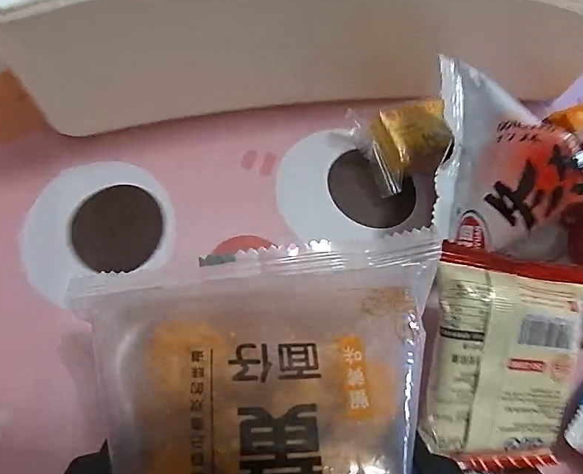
[INFO] depth of point <10, 12>: 10.9 centimetres.
[INFO] which farther the white bin located at <261, 46> or the frosted pastry packet located at <261, 450>: The white bin.
[INFO] closer to viewer point <416, 13> vs point <85, 146>: Point <416, 13>.
[INFO] point <54, 170> vs point <547, 242> depth delta: 3.8 centimetres.
[INFO] point <460, 187> depth: 15.0 centimetres.
[INFO] 3D distance between point <85, 146> and the white bin located at <261, 46>: 9.2 centimetres.
